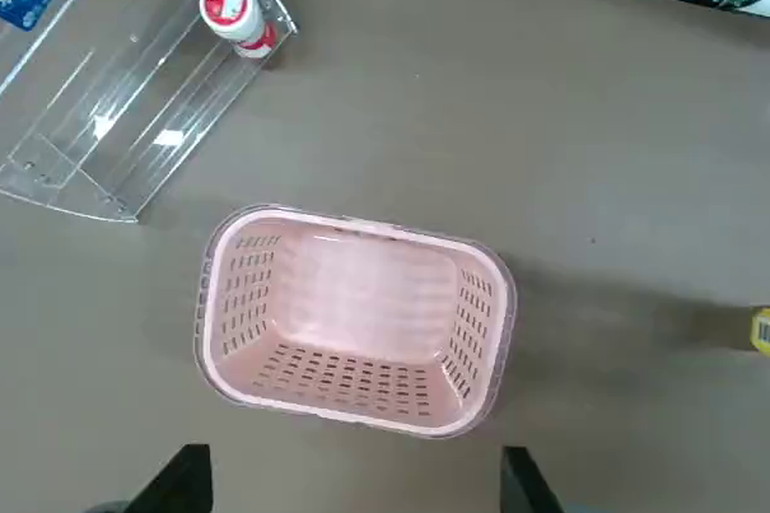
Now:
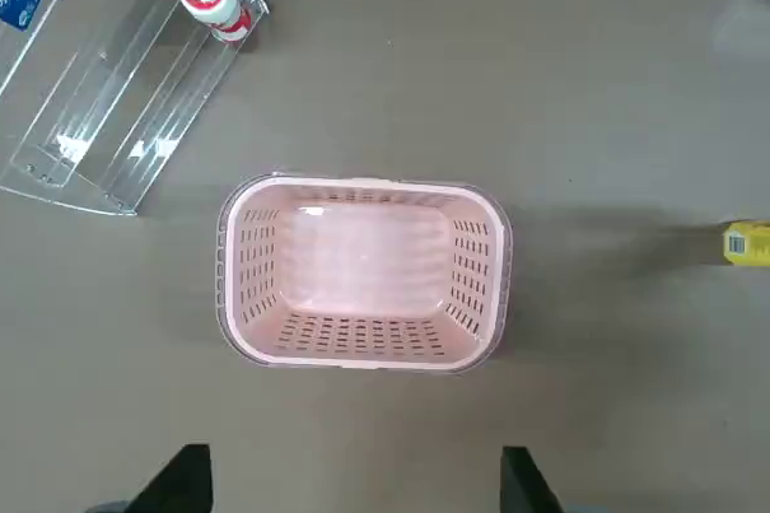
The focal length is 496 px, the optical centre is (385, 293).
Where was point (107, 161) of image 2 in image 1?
[115, 161]
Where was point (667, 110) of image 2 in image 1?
[707, 179]
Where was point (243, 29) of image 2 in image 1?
[266, 48]
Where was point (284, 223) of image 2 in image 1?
[285, 249]
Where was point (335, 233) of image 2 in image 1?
[336, 266]
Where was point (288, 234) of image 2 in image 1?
[288, 262]
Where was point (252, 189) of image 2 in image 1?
[246, 218]
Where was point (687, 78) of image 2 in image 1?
[733, 148]
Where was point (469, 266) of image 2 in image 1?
[470, 322]
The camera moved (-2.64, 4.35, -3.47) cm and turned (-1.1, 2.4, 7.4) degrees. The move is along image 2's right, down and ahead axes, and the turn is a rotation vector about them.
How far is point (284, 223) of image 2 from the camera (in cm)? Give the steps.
In image 1: (285, 249)
Lens distortion: small
With the camera's turn undone = (285, 249) rotated by (1.1, -2.4, -7.4) degrees = (258, 254)
Parallax in y = 254 - 223 = 31 px
Pixels from centre = 254 - 293 = -39 px
Depth = (focal length * move down - pixels from centre * move ahead) / parallax = (496 * 4.35 - (-39) * (-3.47)) / 31 = (2157.6 - 135.33) / 31 = 2022.27 / 31 = 65.2 cm
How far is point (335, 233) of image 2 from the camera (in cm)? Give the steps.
In image 1: (336, 266)
Lens distortion: small
With the camera's turn undone = (336, 266) rotated by (1.1, -2.4, -7.4) degrees = (311, 264)
Parallax in y = 264 - 233 = 31 px
Pixels from centre = 264 - 293 = -29 px
Depth = (focal length * move down - pixels from centre * move ahead) / parallax = (496 * 4.35 - (-29) * (-3.47)) / 31 = (2157.6 - 100.63) / 31 = 2056.97 / 31 = 66.4 cm
